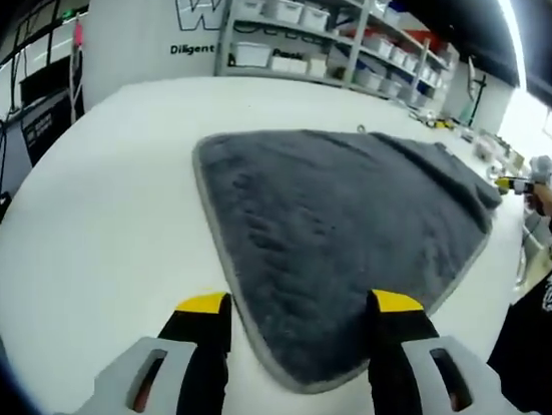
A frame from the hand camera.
Find the depth of pixel (466, 150).
1: 29.3 cm 2: 112.8 cm 3: 71.9 cm 4: 45.9 cm
Answer: 3
Please give distance of pixel (466, 214) from pixel (466, 150).
1: 85.3 cm 2: 171.1 cm
Answer: 1
I'm trying to tell which is farther from the camera, pixel (355, 136) or pixel (466, 214).
1: pixel (355, 136) 2: pixel (466, 214)
Answer: 1
